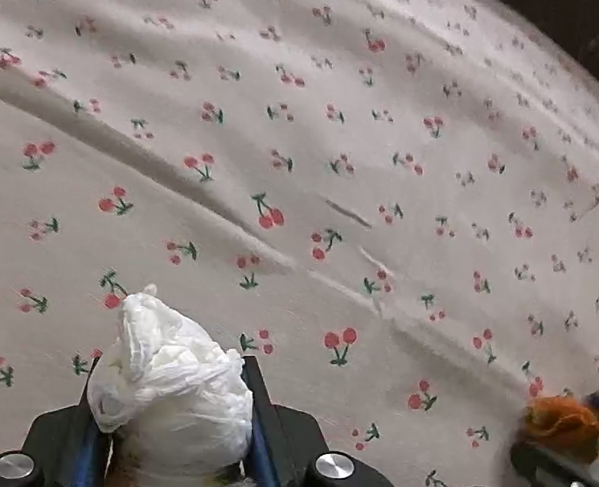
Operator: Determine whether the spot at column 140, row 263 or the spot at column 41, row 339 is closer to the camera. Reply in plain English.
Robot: The spot at column 41, row 339 is in front.
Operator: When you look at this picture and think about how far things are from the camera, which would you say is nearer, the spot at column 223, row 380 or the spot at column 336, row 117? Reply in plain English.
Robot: Closer: the spot at column 223, row 380
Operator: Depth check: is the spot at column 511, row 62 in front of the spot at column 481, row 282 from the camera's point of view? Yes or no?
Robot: no
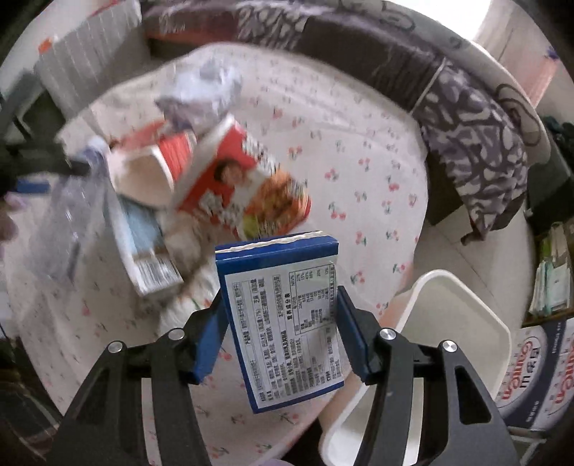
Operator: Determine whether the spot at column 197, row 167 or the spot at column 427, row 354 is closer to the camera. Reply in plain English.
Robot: The spot at column 427, row 354 is in front.
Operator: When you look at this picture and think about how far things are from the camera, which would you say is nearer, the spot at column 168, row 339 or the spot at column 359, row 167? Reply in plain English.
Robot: Closer: the spot at column 168, row 339
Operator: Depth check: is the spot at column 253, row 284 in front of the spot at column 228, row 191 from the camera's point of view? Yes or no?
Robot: yes
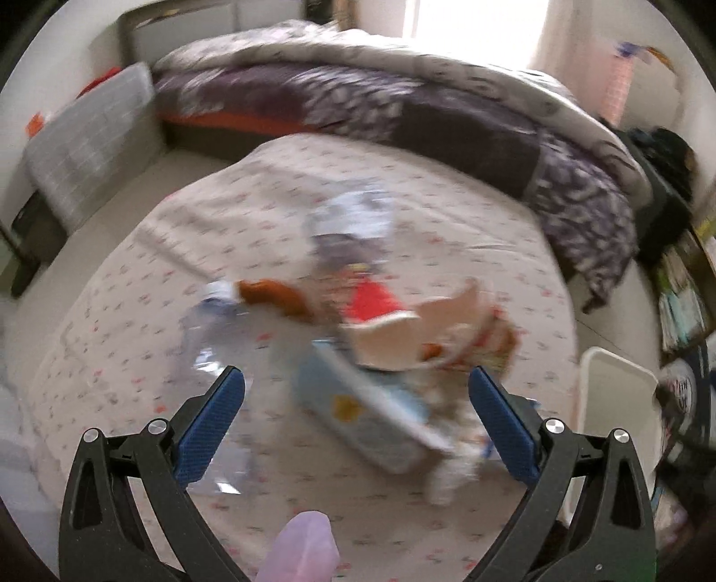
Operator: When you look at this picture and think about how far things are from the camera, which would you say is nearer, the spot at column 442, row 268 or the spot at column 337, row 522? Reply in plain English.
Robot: Closer: the spot at column 337, row 522
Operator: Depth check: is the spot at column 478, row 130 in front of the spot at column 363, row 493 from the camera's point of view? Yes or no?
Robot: no
